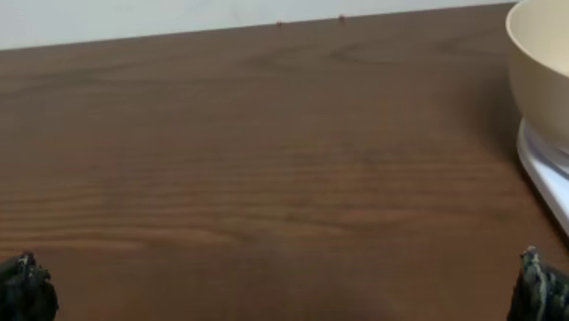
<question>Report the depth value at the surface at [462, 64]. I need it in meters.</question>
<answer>0.473</answer>
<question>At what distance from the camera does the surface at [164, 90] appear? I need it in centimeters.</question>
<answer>48.5</answer>
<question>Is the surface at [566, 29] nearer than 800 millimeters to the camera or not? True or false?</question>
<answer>true</answer>
